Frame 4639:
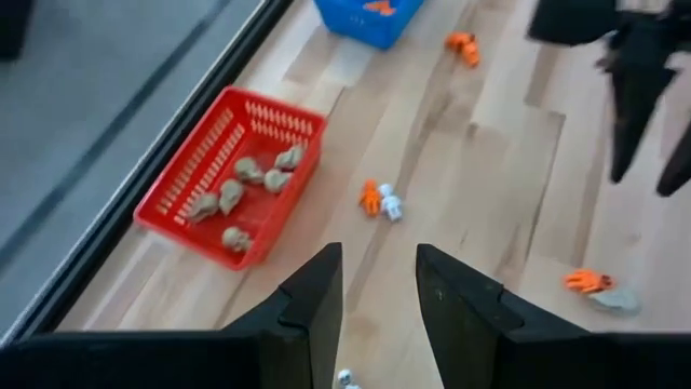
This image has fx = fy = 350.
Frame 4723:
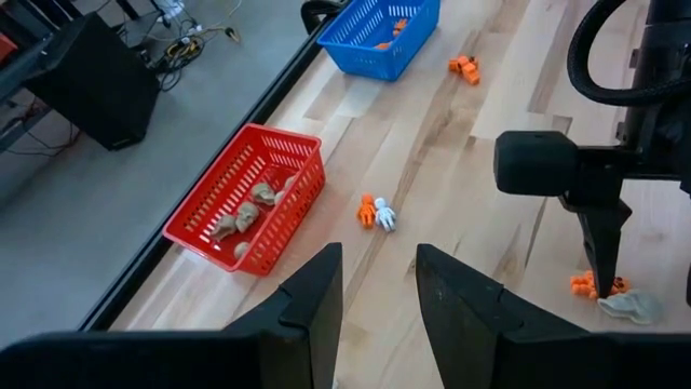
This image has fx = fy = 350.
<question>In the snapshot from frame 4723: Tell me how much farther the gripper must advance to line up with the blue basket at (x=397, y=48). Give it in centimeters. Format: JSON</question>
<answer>{"estimate_cm": 35.9}</answer>
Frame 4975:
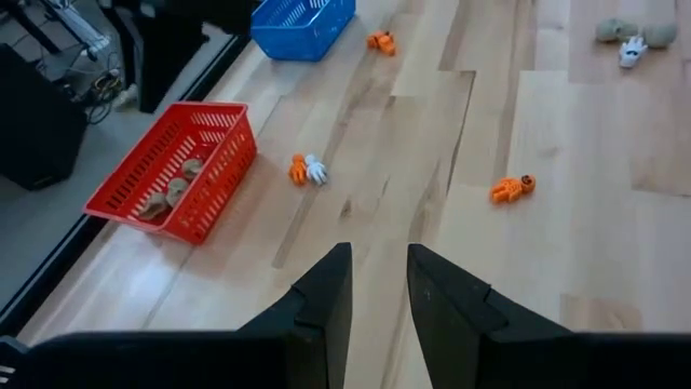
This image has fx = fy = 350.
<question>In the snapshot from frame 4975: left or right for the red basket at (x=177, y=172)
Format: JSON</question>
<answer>{"estimate": "left"}</answer>
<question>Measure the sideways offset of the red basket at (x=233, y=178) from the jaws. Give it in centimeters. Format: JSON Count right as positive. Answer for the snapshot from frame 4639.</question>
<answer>{"right_cm": -12.9}</answer>
